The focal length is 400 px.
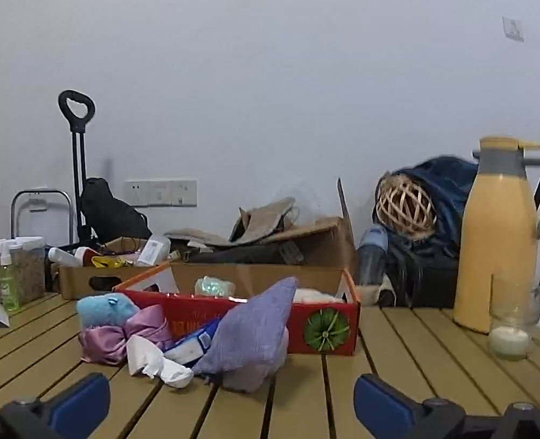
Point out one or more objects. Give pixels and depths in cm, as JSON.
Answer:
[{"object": "pouch", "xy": [260, 331], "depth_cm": 35.1}, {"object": "red cardboard box", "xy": [319, 326], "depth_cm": 47.3}]

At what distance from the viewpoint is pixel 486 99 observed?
4.019ft

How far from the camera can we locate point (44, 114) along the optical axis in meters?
1.33

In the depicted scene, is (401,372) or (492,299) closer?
(401,372)

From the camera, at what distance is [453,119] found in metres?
1.24

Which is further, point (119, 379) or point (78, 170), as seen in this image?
point (78, 170)

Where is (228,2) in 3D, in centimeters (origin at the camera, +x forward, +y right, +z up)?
(126.9, -12.9, 78.0)

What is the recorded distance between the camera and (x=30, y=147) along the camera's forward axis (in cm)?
133.6

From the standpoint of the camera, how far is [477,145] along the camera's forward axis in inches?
48.57

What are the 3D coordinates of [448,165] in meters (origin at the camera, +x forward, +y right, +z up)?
(1.091, 0.523, 0.172)

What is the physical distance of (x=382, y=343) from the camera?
0.52 meters

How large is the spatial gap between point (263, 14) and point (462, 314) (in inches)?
44.96

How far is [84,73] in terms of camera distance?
131.2 centimetres

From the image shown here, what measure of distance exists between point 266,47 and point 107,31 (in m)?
0.60

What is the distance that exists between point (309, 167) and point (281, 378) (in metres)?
0.94

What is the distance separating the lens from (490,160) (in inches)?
22.75

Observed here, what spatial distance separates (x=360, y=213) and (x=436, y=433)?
1234 millimetres

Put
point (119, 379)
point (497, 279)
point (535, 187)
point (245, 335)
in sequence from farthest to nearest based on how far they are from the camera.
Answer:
point (535, 187), point (497, 279), point (119, 379), point (245, 335)
